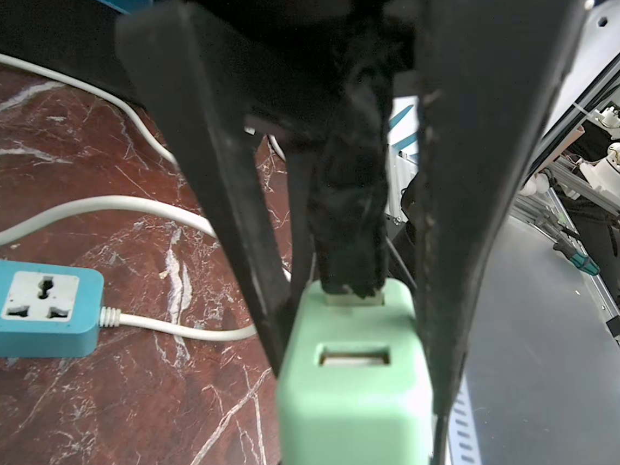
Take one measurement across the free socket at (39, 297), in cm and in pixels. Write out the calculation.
Actual size ≈ 3.2 cm
Edge pixels: (38, 320), (42, 273)
Size in pixels = √((42 − 38)² + (320 − 273)²) = 47 px
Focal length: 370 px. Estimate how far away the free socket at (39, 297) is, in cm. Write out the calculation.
Distance from the camera = focal length × actual size / size in pixels = 370 × 3.2 / 47 = 25.2 cm
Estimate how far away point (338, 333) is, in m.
0.069
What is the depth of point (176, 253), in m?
0.338
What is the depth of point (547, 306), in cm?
61.5
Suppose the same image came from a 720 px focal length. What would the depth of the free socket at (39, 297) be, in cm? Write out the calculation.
Distance from the camera = focal length × actual size / size in pixels = 720 × 3.2 / 47 = 49.0 cm
